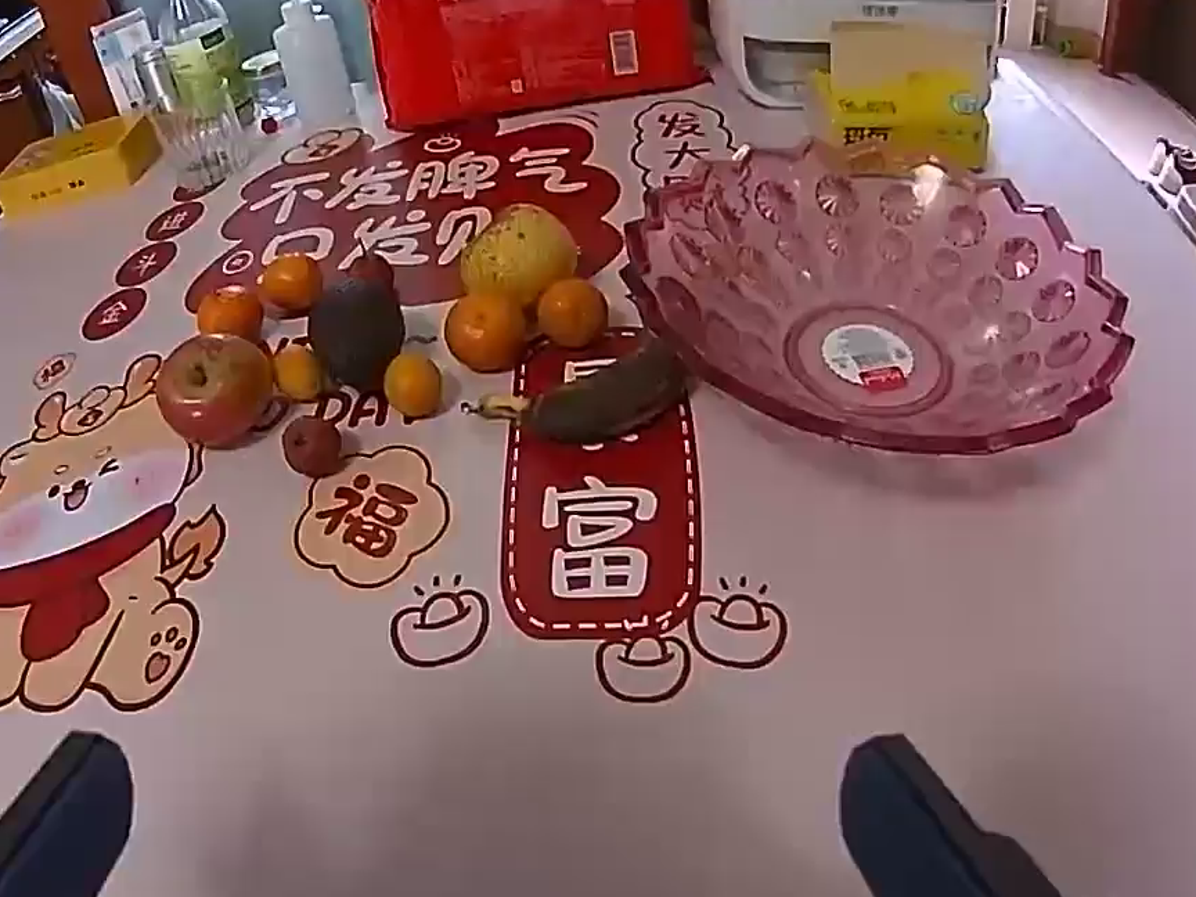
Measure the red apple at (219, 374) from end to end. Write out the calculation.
Real span ≈ 6.4 cm
Endpoints: (187, 439), (238, 337)
Span in pixels = √((238 - 187)² + (439 - 337)²) = 114 px
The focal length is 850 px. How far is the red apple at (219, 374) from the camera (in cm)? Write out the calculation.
Distance from the camera = focal length · real span / span in pixels = 850 · 6.4 / 114 = 47.7 cm
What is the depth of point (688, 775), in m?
0.311
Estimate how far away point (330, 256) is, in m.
0.602
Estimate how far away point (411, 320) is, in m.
0.530
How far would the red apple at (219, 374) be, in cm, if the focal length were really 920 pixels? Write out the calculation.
Distance from the camera = focal length · real span / span in pixels = 920 · 6.4 / 114 = 51.6 cm
